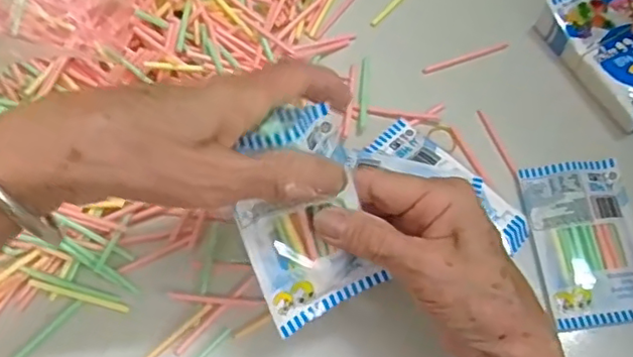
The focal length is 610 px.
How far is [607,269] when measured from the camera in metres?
0.363

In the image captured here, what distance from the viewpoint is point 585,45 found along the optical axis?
414 millimetres

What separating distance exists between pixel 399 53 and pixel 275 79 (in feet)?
0.649

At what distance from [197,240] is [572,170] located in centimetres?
24.4

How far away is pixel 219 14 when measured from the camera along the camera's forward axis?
17.15 inches

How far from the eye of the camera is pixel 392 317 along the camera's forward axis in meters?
0.355

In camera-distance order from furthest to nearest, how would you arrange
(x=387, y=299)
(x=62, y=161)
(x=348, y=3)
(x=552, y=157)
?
1. (x=348, y=3)
2. (x=552, y=157)
3. (x=387, y=299)
4. (x=62, y=161)

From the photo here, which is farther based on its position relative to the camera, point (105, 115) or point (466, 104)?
point (466, 104)

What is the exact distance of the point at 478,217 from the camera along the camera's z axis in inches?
11.14

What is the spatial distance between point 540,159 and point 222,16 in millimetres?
239

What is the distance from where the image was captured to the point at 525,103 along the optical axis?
0.425 m

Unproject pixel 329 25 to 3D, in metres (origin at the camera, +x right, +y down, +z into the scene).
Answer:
(0.010, -0.112, 0.457)

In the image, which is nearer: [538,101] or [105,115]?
[105,115]

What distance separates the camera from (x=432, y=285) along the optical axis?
0.272m

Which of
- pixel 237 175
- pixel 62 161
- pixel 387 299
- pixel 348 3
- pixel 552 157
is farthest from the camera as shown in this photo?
pixel 348 3

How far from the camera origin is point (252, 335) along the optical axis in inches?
14.16

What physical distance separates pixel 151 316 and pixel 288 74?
18.0 centimetres

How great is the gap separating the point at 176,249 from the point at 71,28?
0.517 ft

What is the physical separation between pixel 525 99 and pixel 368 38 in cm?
12.2

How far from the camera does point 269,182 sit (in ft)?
0.824

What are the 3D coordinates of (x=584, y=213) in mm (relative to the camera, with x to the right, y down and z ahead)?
(169, 22, 378)

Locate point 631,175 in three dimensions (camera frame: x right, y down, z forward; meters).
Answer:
(0.206, -0.002, 0.391)

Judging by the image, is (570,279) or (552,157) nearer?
(570,279)
